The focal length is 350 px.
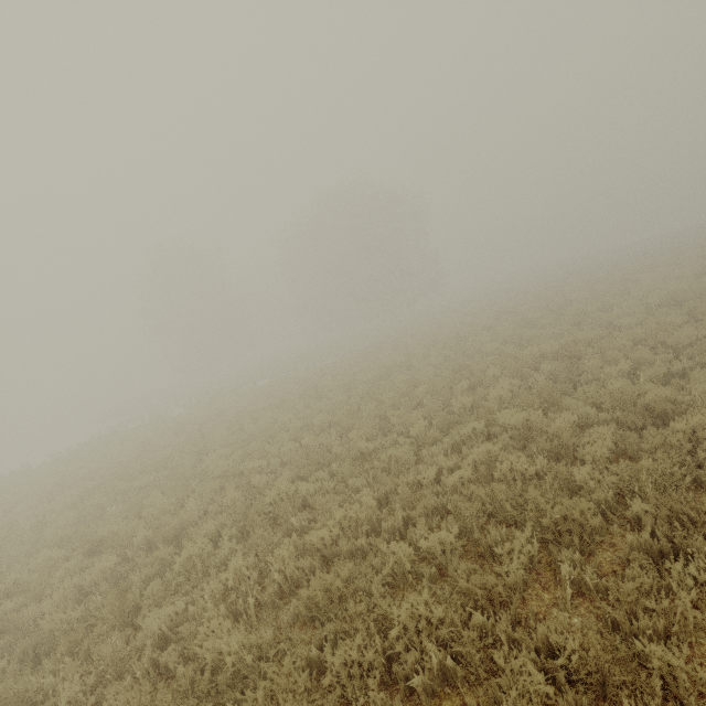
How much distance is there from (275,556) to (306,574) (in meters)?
0.54

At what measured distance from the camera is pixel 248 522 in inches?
286

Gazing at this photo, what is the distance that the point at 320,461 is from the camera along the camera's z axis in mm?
8633

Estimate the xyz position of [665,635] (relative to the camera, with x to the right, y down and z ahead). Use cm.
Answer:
(289, 261, 326)

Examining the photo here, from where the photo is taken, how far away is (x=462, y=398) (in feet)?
30.3

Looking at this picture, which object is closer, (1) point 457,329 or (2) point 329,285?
(1) point 457,329

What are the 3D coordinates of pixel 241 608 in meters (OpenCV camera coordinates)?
(-1.60, 3.65, 5.05)

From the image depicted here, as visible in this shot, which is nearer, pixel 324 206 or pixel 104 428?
pixel 104 428

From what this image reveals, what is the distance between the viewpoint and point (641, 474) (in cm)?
450

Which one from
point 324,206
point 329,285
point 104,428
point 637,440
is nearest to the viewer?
point 637,440

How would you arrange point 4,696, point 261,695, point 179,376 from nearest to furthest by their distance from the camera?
point 261,695 < point 4,696 < point 179,376

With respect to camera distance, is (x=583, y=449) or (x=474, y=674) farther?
(x=583, y=449)

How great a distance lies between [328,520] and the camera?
640 cm

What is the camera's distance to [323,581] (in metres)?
4.38

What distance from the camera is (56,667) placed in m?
4.96

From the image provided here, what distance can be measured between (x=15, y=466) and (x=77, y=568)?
103 feet

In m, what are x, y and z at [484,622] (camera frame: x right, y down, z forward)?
(1.38, 2.83, 3.70)

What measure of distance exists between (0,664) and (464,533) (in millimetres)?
6998
